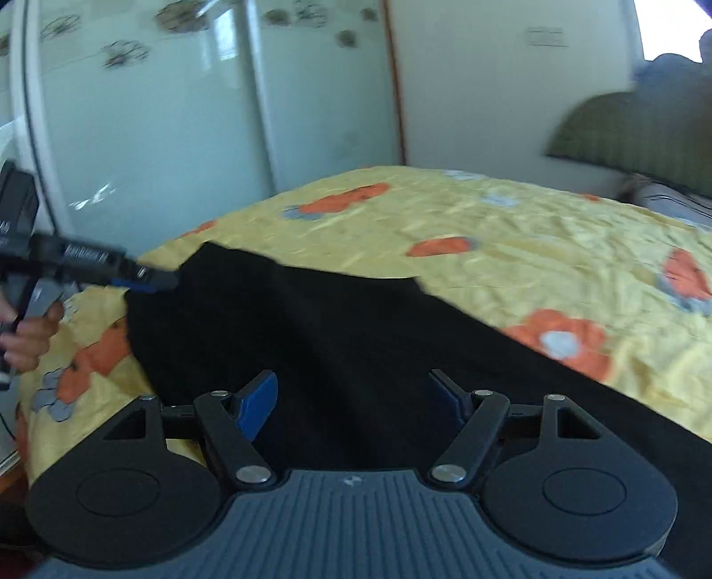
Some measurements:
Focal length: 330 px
Camera distance of the spot at pixel [507, 104], in centimetres? Digits only.
=> 110.9
Distance from camera to the spot at pixel [285, 139] minus distance to the spot at pixel [114, 156]: what is it, in centimetres? Digits only.
=> 35.7
In terms of depth, which comes first from the camera: the spot at pixel [212, 376] or the spot at pixel [350, 393]?
=> spot at pixel [350, 393]
I want to know how far the spot at pixel [206, 198] is from the camera. I need it in centimetres. Digits only.
=> 93.0
How far from the spot at pixel [285, 139] is the spot at pixel [114, 156], in centimetres? Digits only.
=> 57.0
The spot at pixel [426, 163] closer than 70 centimetres to the lens? Return a boolean.
=> false
